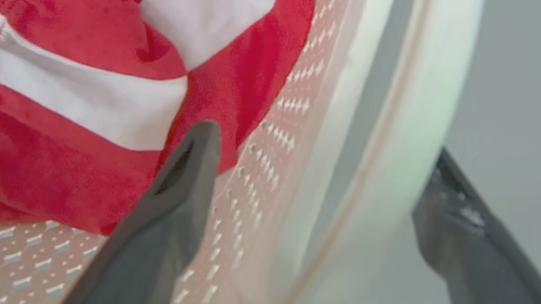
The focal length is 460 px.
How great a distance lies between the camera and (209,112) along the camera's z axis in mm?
219

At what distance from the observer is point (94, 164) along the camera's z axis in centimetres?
21.0

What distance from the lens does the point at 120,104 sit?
0.20 metres

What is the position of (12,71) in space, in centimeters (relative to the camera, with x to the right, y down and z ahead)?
(-10.0, -3.1, 18.0)

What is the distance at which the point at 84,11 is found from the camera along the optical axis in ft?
0.61

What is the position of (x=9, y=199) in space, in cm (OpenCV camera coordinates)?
(-11.3, 2.0, 20.6)

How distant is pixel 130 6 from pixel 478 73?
20.0cm

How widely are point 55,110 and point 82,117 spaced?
0.01 meters

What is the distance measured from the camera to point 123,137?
0.21 meters

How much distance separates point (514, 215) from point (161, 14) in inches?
9.19

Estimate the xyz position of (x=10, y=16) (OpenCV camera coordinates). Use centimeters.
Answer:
(-10.1, -5.3, 17.7)

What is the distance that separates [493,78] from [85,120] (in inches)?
8.92

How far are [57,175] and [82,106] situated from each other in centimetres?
3.7

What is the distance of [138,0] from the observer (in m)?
0.21

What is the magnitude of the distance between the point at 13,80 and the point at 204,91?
0.261ft

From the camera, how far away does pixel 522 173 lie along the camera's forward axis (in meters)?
0.27

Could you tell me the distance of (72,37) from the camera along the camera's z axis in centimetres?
18.4

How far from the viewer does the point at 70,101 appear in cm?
19.1
